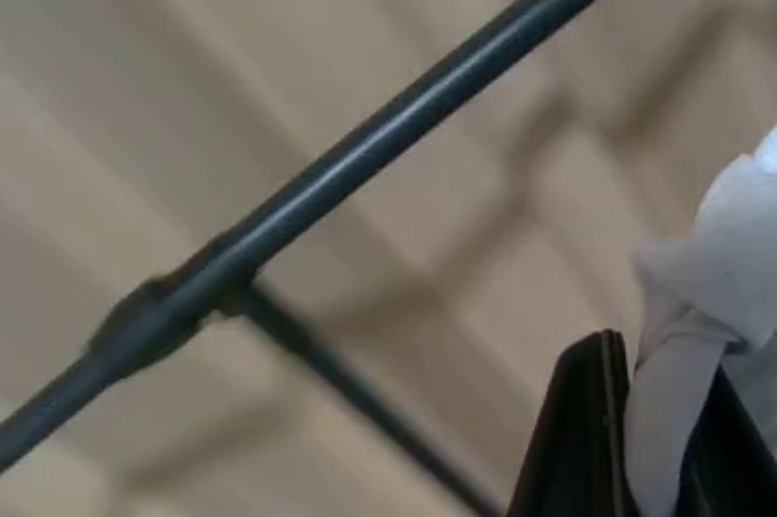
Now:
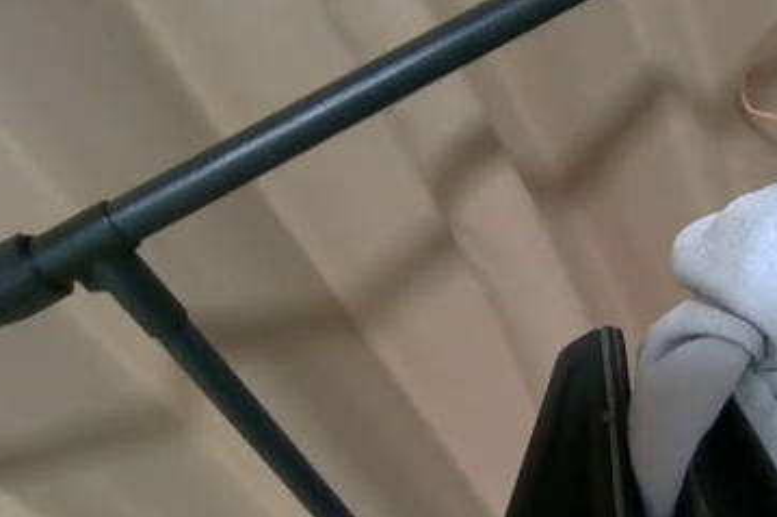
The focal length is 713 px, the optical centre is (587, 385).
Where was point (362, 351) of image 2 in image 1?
[452, 322]
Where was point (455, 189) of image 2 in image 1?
[533, 156]
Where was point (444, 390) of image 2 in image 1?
[532, 350]
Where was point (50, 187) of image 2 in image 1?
[148, 215]
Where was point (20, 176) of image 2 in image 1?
[120, 209]
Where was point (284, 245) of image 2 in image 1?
[365, 233]
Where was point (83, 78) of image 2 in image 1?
[159, 103]
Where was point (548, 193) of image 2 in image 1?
[621, 139]
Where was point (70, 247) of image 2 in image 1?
[196, 286]
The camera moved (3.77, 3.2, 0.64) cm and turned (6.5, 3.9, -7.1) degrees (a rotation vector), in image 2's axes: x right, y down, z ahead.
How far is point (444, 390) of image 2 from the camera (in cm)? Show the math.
In image 1: (532, 350)
Lens distortion: small
With the camera's turn undone = (532, 350) rotated by (-6.5, -3.9, 7.1) degrees = (483, 421)
Disparity in x = 483 − 444 = 39 px
Pixels from centre = 483 − 587 = -104 px
Depth = (focal length × move right − pixels from centre × move ahead) ÷ disparity = (713 × 3.77 − (-104) × 0.64) ÷ 39 = (2688.01 − (-66.56)) ÷ 39 = 2754.57 ÷ 39 = 70.6 cm
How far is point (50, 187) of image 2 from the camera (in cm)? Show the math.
In image 1: (148, 215)
Lens distortion: too large to triangulate
Depth by eye ≈ 47.1 cm
